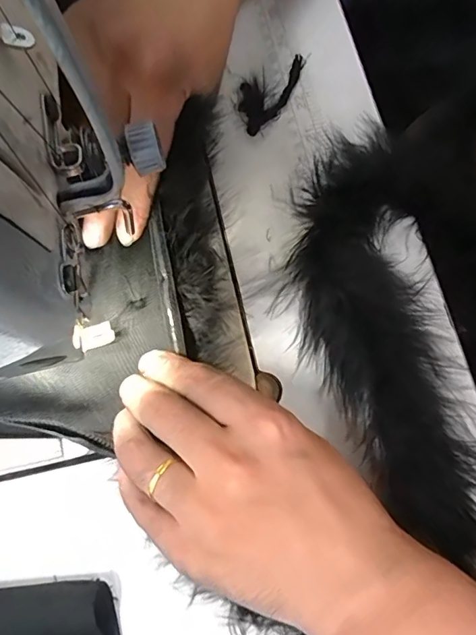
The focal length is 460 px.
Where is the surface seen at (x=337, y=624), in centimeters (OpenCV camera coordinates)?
(4.0, 12.3, 18.3)

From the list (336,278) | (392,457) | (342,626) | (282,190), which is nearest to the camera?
(342,626)

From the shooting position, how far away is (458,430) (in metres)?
0.25

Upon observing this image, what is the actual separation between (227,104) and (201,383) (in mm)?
199

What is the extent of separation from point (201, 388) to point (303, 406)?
73 millimetres

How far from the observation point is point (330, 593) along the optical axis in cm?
18.5

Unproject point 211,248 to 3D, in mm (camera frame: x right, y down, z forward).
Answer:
(-16, -43, 283)

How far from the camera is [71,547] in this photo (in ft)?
0.82

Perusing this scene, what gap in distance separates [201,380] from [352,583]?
105mm

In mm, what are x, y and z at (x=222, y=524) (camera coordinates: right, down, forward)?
(-6, 82, 180)

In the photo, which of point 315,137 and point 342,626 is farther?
point 315,137

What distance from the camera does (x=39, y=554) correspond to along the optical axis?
0.25m

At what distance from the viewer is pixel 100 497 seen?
255mm

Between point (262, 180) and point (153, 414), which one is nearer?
point (153, 414)

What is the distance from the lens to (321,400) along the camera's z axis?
10.14 inches

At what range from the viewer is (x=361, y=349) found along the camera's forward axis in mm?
241

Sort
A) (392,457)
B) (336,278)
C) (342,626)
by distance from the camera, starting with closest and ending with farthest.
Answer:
(342,626), (392,457), (336,278)

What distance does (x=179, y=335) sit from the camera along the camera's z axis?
0.25 metres

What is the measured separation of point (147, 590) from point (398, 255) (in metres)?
0.23

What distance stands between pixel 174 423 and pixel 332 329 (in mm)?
103

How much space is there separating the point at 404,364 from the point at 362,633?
0.408ft

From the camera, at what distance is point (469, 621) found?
0.568ft

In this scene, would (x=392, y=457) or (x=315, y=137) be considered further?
(x=315, y=137)
